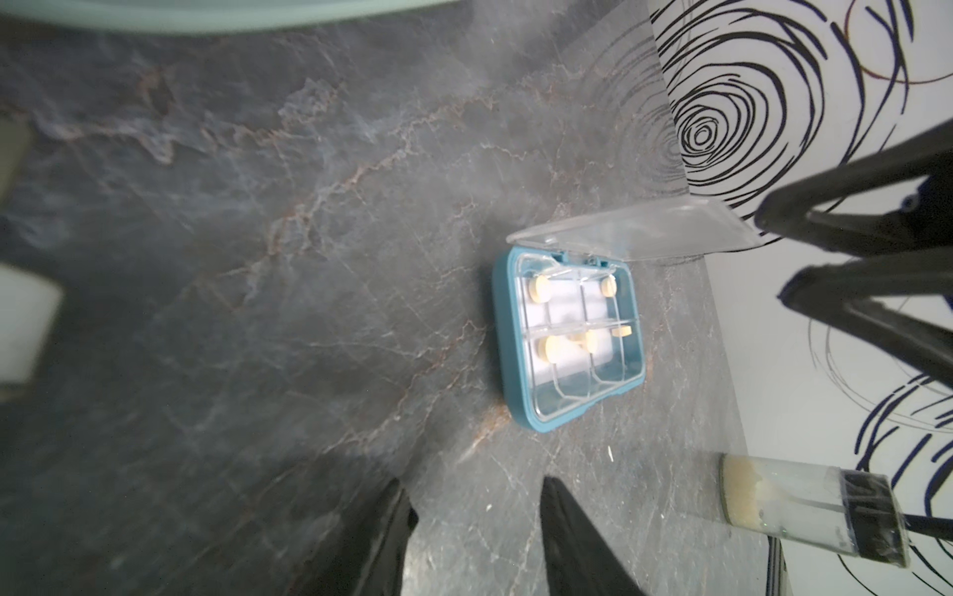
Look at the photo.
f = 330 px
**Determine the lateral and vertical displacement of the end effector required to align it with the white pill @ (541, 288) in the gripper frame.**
Right: 29 millimeters; up: 27 millimeters

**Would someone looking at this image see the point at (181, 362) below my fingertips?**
No

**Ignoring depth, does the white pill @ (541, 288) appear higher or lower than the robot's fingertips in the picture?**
Higher

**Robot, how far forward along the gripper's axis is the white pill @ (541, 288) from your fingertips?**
69 millimeters

